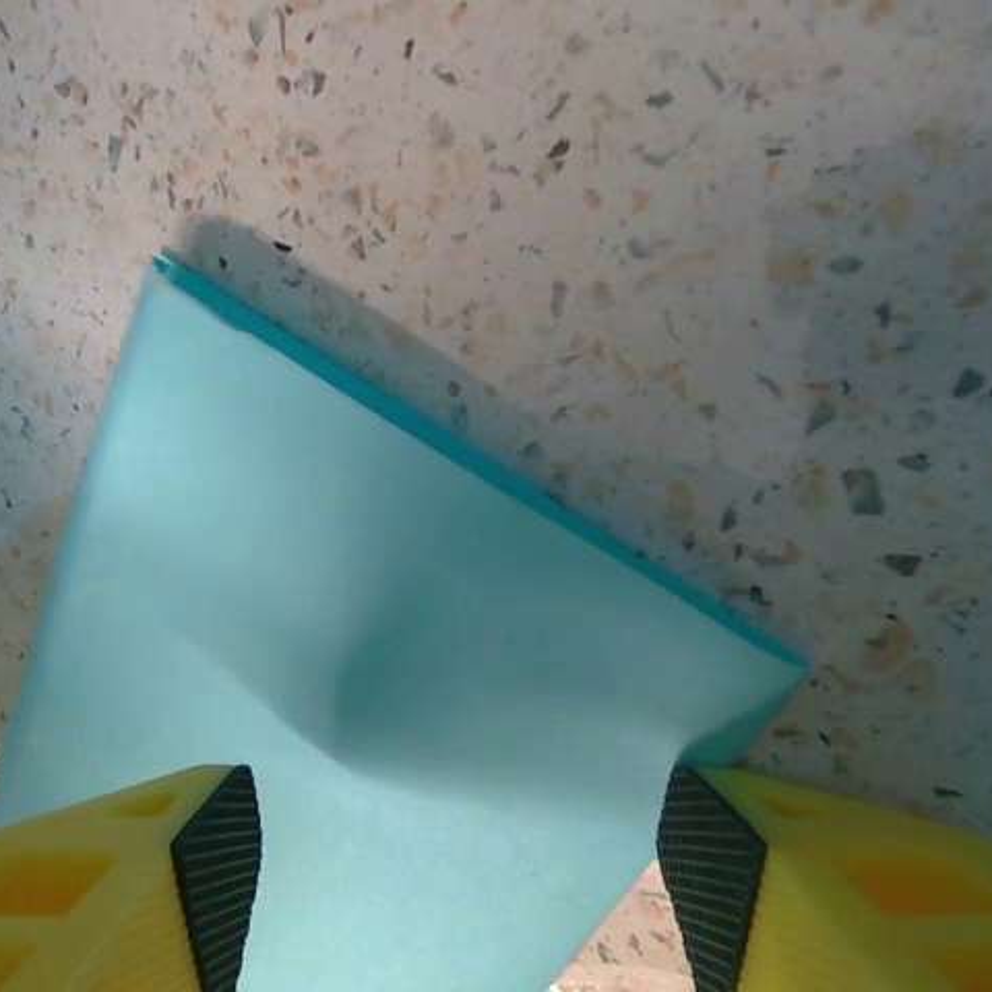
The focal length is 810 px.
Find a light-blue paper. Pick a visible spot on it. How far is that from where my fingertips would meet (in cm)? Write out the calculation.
Where the fingertips would meet: at (465, 804), depth: about 9.3 cm
Light-blue paper: at (306, 590), depth: about 10.4 cm
Ahead = object depth - fingertip depth = 10.4 - 9.3 = 1.1 cm
Right of the fingertips: about -2.0 cm
Down from the fingertips: about -2.4 cm
Distance = sqrt(ahead^2 + right^2 + down^2) = sqrt(1.1^2 + (-2.0)^2 + (-2.4)^2) = 3.3 cm
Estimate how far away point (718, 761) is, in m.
0.088
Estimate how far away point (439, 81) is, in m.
0.085
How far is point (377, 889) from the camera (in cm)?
11.1
